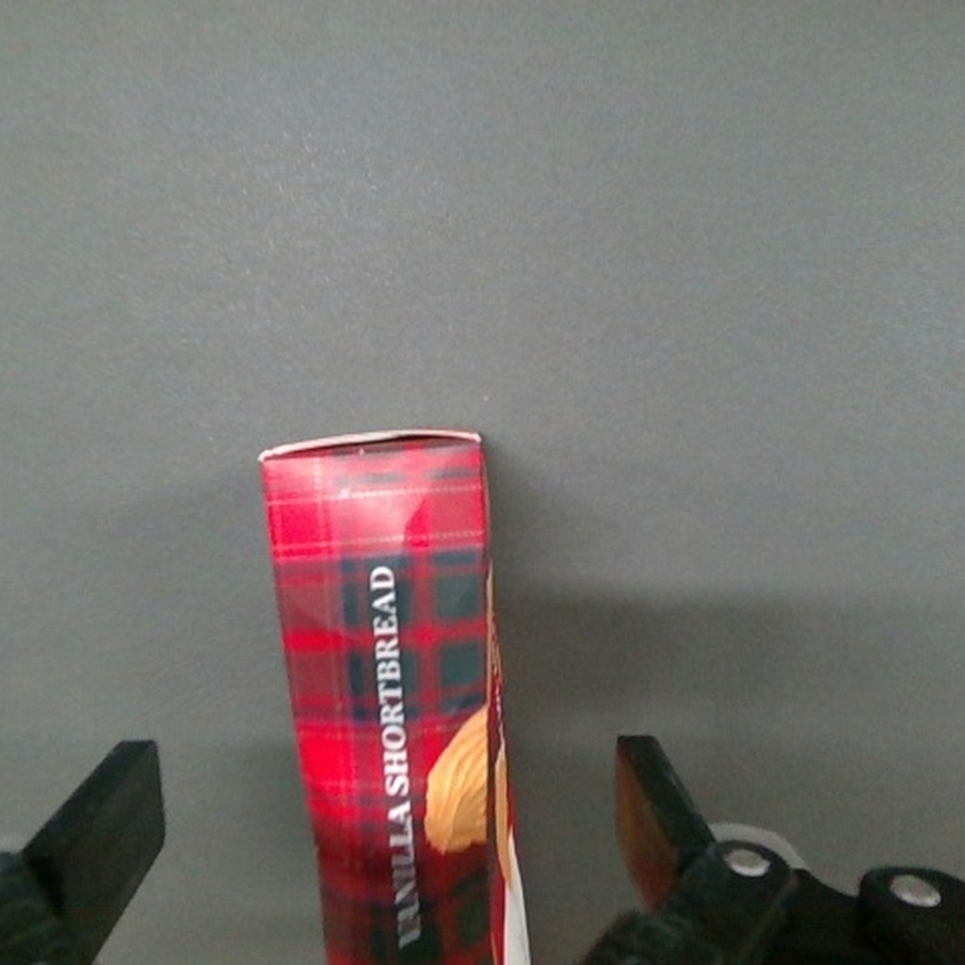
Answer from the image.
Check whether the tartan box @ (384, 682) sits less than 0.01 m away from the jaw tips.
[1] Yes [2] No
2
